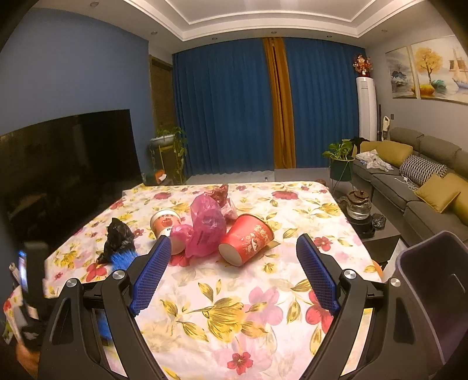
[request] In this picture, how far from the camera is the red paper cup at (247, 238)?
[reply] 289 millimeters
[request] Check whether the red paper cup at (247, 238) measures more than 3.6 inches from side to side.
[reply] no
